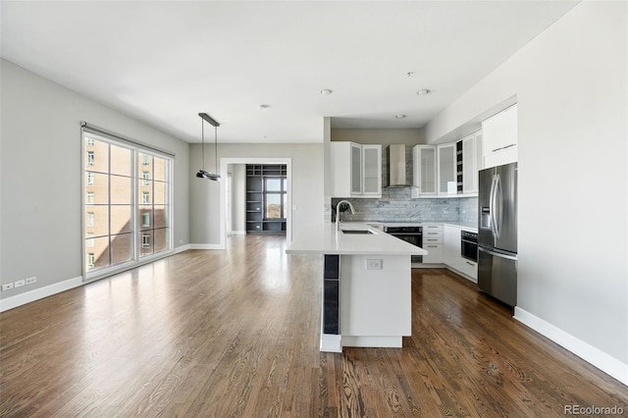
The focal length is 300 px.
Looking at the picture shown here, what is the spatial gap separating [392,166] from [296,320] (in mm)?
3674

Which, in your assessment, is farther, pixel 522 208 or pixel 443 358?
pixel 522 208

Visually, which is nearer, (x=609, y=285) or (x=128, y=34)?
(x=609, y=285)

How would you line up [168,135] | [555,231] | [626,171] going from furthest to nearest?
[168,135] → [555,231] → [626,171]

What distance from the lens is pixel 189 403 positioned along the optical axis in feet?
5.63

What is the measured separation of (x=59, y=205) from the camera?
153 inches

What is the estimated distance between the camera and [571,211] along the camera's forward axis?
2359 millimetres

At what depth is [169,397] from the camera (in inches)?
69.7

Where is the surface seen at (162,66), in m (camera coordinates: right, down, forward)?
(-1.69, -1.59, 3.30)

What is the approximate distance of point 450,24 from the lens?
2.51 metres

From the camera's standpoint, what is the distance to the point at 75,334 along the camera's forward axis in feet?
8.68

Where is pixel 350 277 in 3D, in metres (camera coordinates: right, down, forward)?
(0.29, 0.55, 2.37)

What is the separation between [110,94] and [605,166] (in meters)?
5.52

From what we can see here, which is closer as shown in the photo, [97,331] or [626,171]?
[626,171]

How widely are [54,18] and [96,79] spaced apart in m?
1.34

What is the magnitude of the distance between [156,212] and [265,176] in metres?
5.79

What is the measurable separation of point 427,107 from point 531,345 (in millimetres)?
3572

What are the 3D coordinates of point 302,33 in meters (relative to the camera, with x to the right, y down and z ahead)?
(-0.10, -1.58, 2.67)

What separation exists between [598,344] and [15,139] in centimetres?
578

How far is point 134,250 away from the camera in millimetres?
5621

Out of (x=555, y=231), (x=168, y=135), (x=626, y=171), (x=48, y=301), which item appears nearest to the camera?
(x=626, y=171)

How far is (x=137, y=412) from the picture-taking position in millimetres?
1645

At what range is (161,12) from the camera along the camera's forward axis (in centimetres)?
238
